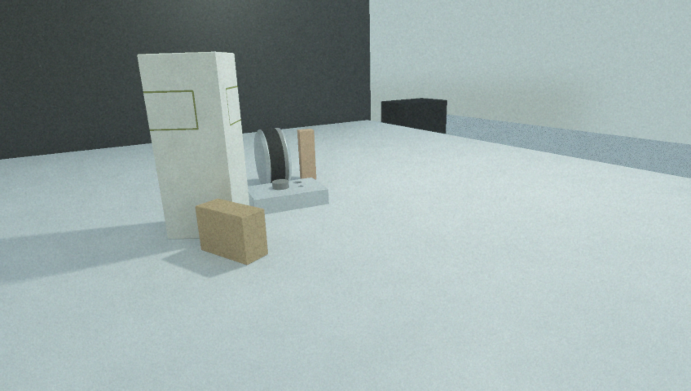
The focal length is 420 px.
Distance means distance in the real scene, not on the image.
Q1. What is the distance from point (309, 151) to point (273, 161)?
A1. 3.3 inches

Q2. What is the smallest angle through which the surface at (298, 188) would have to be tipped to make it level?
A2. 1 deg

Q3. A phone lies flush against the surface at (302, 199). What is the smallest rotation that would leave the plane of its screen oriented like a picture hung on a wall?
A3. 0 deg

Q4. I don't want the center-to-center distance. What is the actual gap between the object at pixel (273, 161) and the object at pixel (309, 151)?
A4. 1.1 inches

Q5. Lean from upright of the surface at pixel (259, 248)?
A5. 0 deg

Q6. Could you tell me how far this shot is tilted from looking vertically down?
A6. 73 deg

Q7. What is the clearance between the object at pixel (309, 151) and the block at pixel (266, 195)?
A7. 2.3 inches

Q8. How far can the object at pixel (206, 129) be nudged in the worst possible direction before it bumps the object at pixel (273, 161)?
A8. 3.2 inches

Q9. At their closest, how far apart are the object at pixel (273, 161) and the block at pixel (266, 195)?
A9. 0.4 inches

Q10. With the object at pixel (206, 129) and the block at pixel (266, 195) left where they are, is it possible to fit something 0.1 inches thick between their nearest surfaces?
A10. Yes

